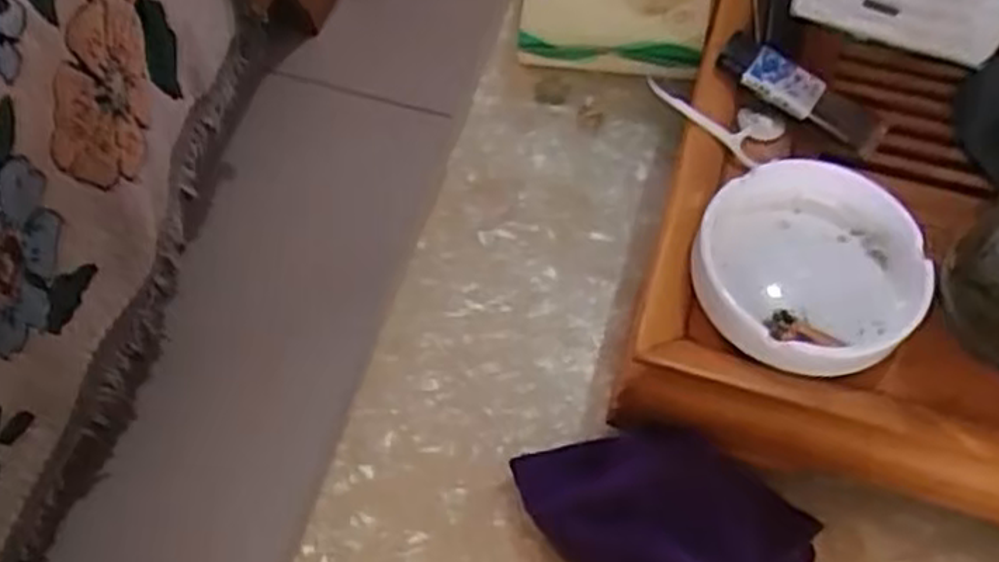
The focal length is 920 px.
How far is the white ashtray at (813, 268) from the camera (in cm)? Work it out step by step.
Edges: (690, 273), (935, 273)
True size ≈ 9.8 cm
Apparent size = 935 - 690 = 245 px
Depth = focal length * true size / apparent size = 920 * 9.8 / 245 = 36.8 cm
